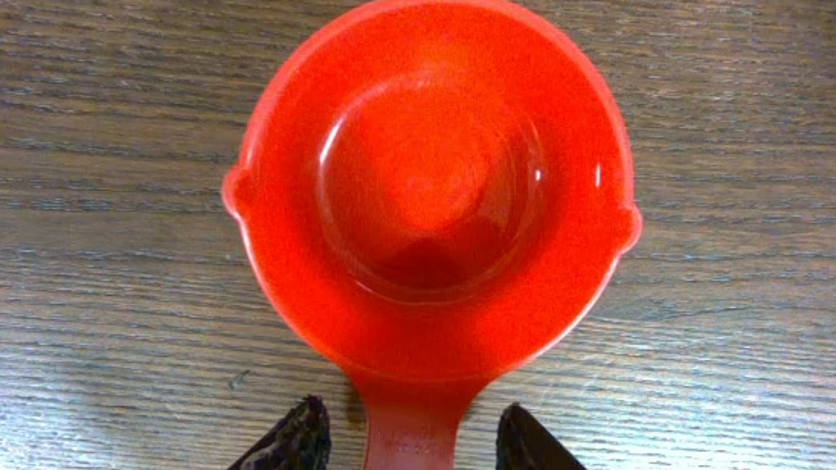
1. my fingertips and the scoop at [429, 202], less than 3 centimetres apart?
No.
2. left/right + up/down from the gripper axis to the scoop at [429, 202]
Right by 0.2 centimetres; up by 3.9 centimetres.
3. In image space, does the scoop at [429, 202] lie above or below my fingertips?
Above.
